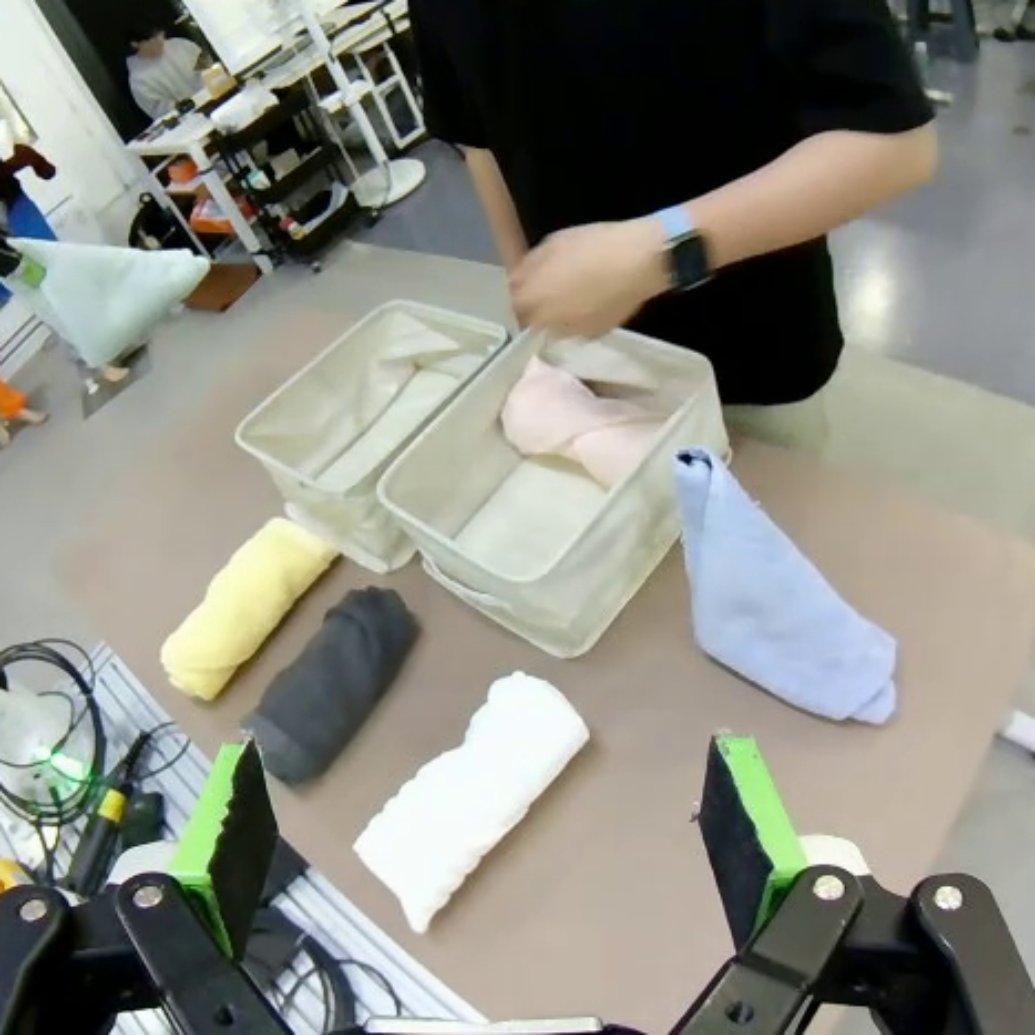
<question>which one closer to camera, the blue towel at 767,615 or the yellow roll?</question>
<answer>blue towel</answer>
<question>Can I get the width of the yellow roll (m)? Leave out the unit.</question>
<answer>0.083</answer>
<question>What size is the yellow roll along its longest edge (m)? Leave out the unit.</question>
<answer>0.220</answer>
